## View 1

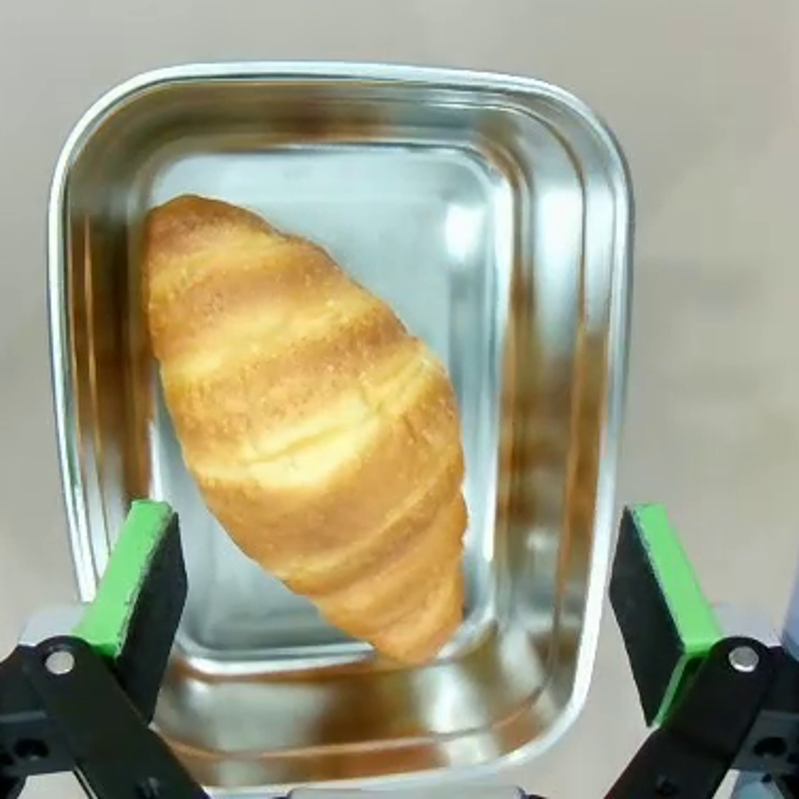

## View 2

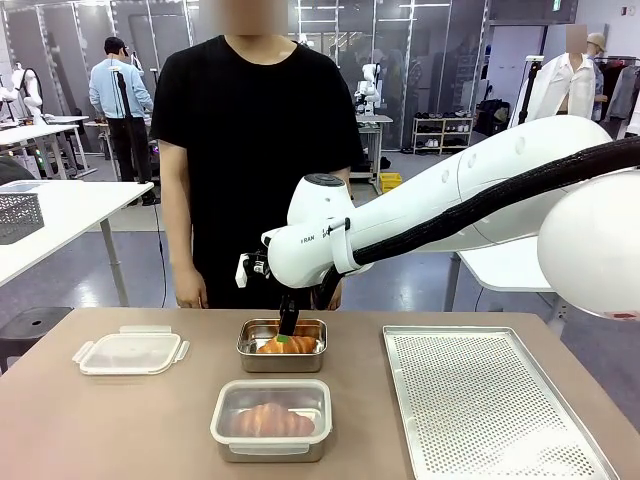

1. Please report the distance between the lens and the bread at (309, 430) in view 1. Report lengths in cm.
Close to 16.9cm.
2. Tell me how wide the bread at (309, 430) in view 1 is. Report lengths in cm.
My estimate is 6.6cm.
